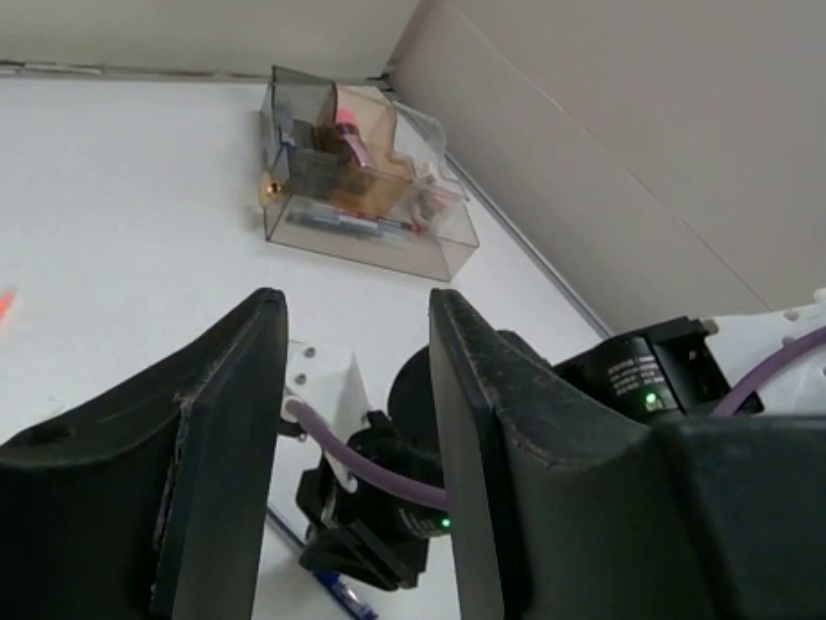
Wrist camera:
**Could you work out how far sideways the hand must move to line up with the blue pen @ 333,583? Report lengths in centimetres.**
left: 2.8

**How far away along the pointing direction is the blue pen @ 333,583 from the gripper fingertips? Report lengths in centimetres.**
2.8

